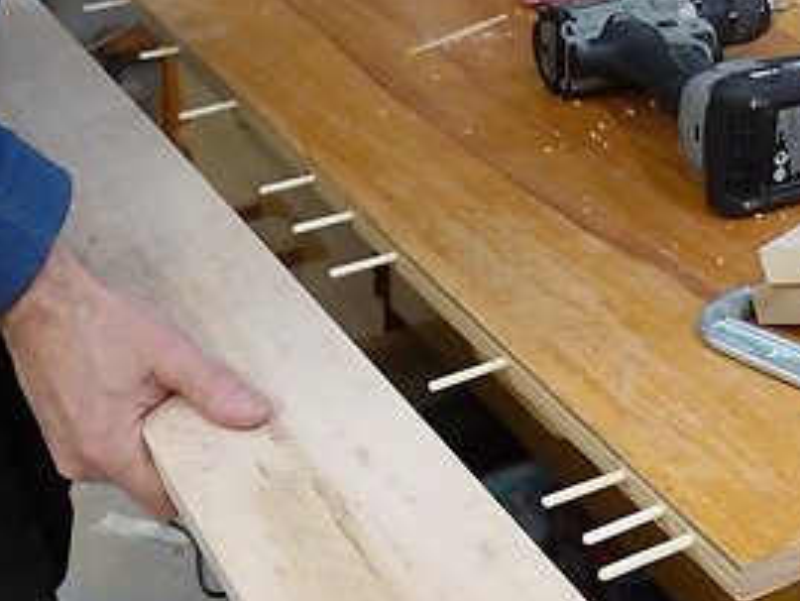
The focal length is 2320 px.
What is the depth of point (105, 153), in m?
1.316
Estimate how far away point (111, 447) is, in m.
1.094
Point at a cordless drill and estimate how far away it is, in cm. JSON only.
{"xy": [727, 99], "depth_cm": 115.2}
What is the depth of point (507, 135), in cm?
129.5
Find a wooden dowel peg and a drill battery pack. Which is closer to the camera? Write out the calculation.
Wooden dowel peg: pixel (643, 557), depth ≈ 99.0 cm
Drill battery pack: pixel (786, 129), depth ≈ 116.7 cm
Compare the depths: 99.0 < 116.7
Closer: wooden dowel peg
